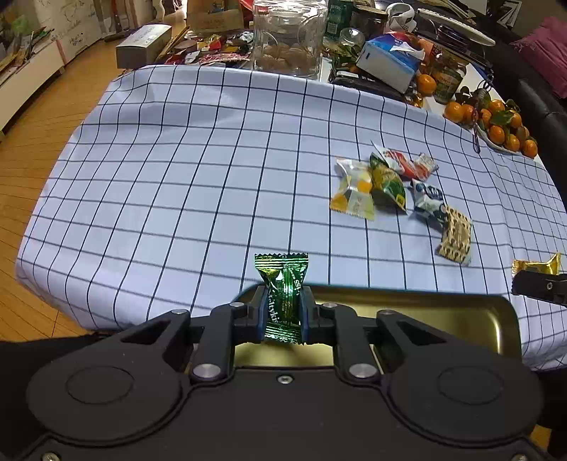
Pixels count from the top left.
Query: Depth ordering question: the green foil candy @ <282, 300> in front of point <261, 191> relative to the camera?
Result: Yep.
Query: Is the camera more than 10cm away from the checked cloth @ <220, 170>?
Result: Yep.
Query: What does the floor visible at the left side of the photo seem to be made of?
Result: Wood
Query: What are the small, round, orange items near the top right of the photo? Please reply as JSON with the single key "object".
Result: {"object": "citrus fruits"}
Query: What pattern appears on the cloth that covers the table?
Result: A grid of dark lines
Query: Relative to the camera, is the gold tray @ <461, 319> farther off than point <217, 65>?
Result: Nope.
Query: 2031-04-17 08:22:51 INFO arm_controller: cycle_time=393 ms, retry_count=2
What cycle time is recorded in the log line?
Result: 393 ms
